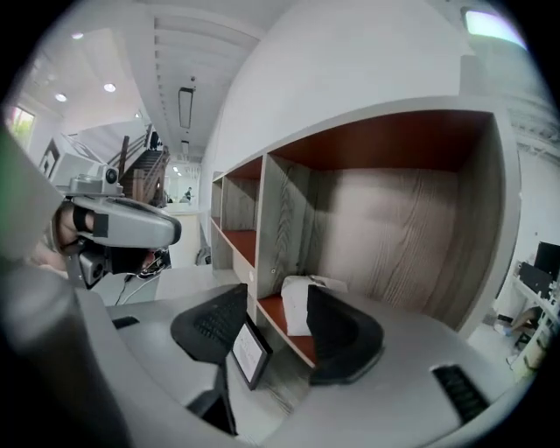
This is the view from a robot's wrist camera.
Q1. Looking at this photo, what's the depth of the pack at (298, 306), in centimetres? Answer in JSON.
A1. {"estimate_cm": 18.4}

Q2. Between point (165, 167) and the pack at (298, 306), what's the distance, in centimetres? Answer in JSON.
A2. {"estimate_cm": 500.4}

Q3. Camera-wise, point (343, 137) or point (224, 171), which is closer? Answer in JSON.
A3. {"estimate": "point (343, 137)"}

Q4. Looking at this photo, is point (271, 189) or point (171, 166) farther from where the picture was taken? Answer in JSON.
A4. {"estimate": "point (171, 166)"}

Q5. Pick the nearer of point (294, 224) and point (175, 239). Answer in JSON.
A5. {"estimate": "point (175, 239)"}

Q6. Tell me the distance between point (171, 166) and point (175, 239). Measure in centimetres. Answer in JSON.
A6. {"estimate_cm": 620.2}

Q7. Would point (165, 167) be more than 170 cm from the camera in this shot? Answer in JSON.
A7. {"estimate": true}

